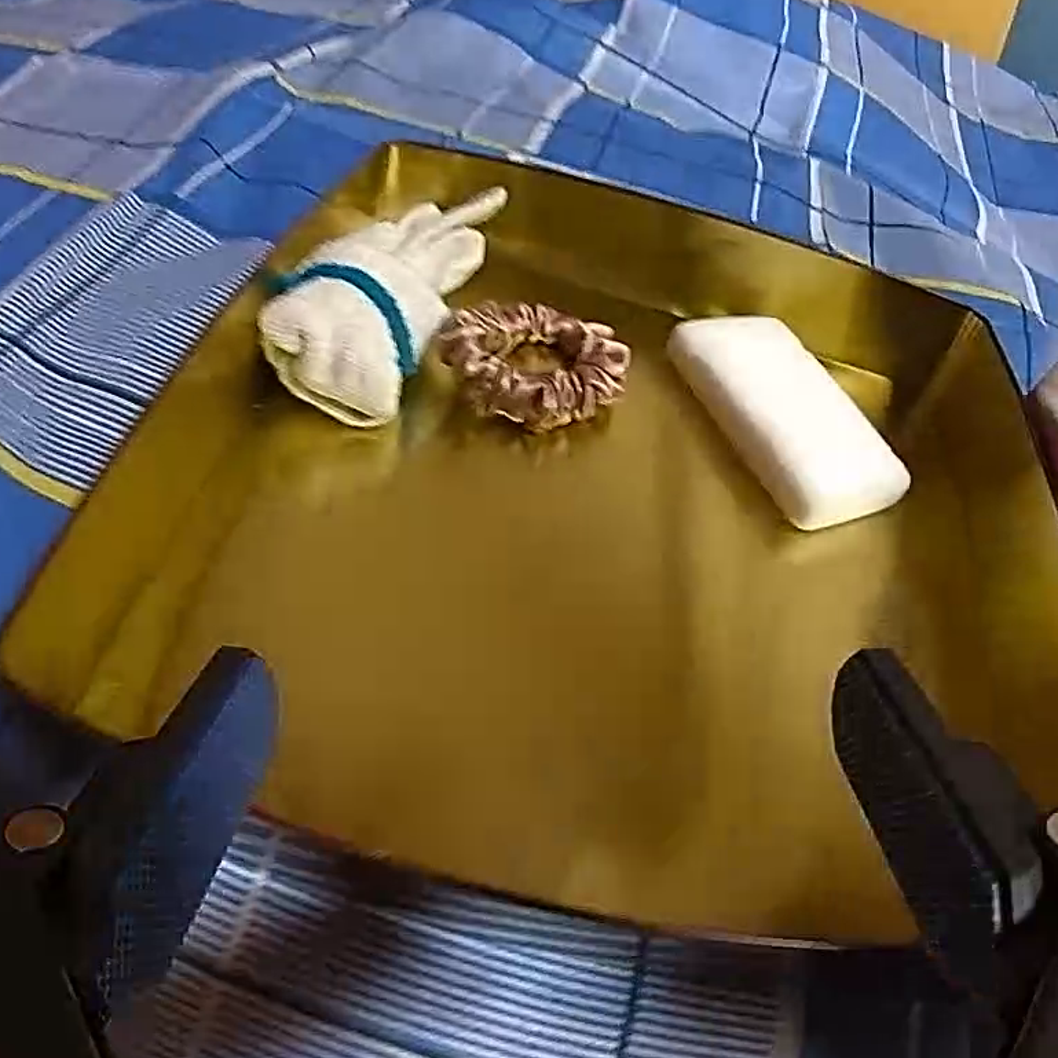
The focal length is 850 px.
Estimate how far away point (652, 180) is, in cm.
46.5
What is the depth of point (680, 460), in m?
0.303
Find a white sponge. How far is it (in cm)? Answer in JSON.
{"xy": [789, 417], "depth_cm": 29.6}
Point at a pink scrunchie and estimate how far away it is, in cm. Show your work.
Location: (534, 362)
Endpoints: (437, 337), (620, 398)
Size in the image = √((620 - 437)² + (398 - 337)²) = 193 px
Actual size ≈ 6.8 cm
Depth = focal length · actual size / size in the image = 850 · 6.8 / 193 = 29.9 cm
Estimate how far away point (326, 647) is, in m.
0.221
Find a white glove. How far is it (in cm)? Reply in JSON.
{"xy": [369, 314], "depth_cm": 27.0}
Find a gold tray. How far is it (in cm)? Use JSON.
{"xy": [575, 699], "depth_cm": 22.6}
